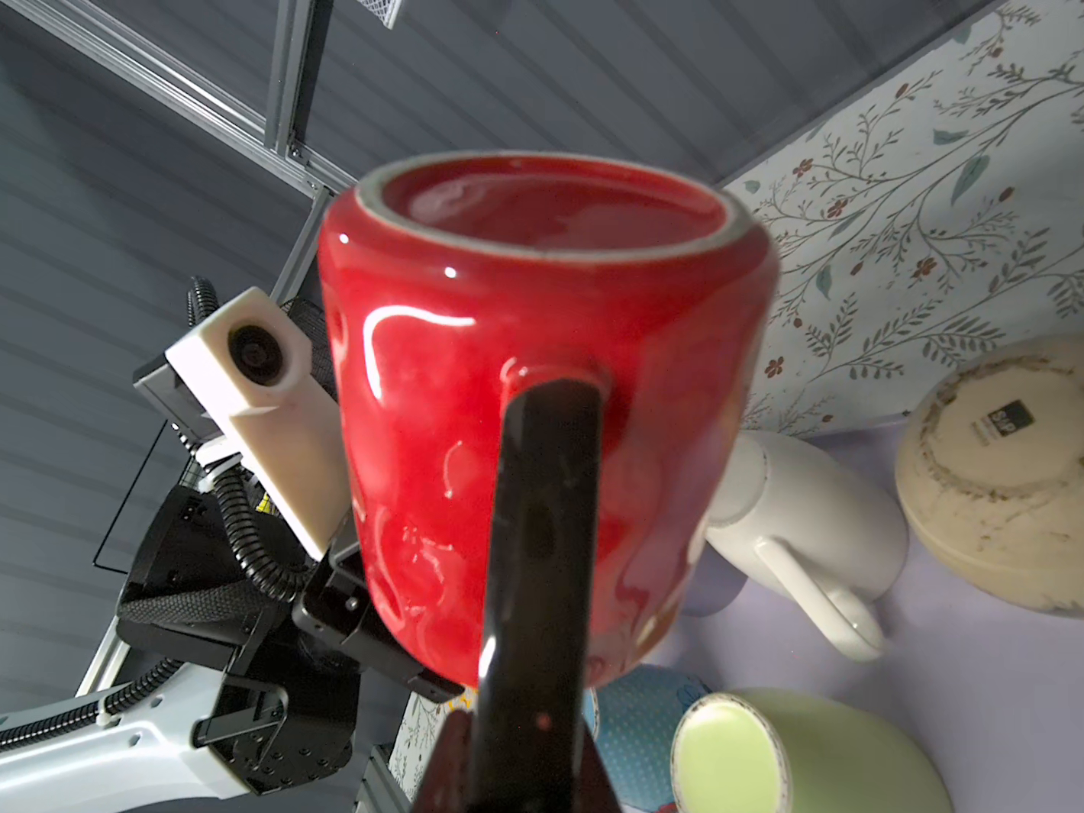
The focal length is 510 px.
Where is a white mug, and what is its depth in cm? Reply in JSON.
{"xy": [807, 526], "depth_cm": 25.4}
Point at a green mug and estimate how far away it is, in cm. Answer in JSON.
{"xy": [812, 796], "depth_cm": 19.4}
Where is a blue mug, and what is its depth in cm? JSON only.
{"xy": [633, 711], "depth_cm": 29.2}
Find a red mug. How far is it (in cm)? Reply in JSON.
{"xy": [511, 272], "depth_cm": 6.7}
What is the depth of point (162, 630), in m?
0.227
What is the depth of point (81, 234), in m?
0.667
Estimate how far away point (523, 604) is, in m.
0.060
